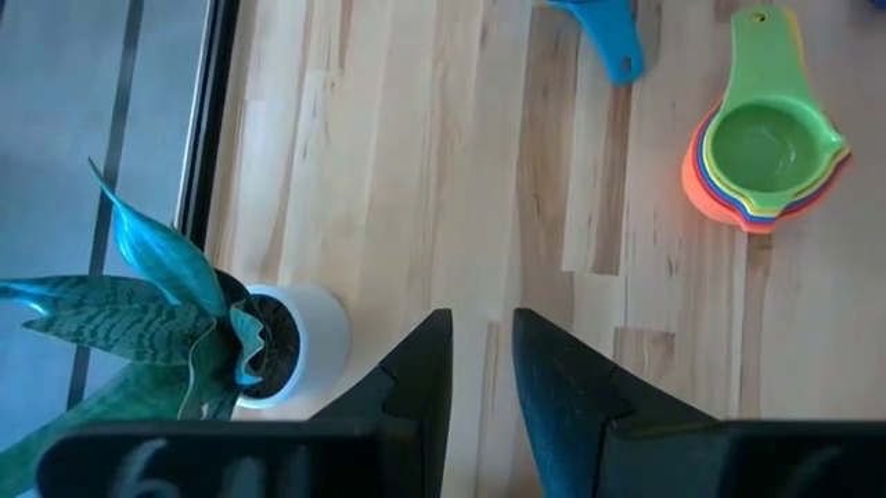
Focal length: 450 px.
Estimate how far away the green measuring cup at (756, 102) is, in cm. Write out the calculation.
Actual size: about 10.8 cm
Opposite edges: (732, 41), (794, 195)
Size in the image = sqrt((794 - 732)^2 + (195 - 41)^2) = 166 px
Distance = focal length * actual size / size in the image = 450 * 10.8 / 166 = 29.3 cm
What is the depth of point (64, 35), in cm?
183.7
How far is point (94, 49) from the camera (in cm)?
177.7
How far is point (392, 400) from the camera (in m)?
0.063
